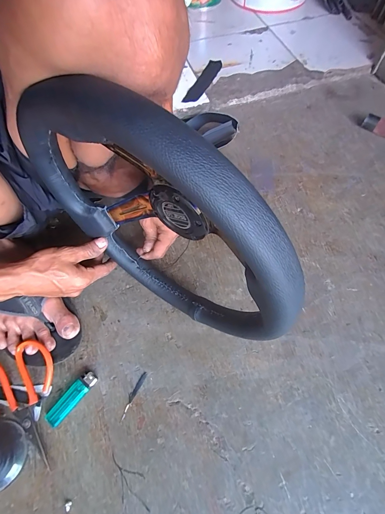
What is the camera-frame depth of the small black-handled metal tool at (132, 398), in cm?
39.8
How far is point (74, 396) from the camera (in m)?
0.388
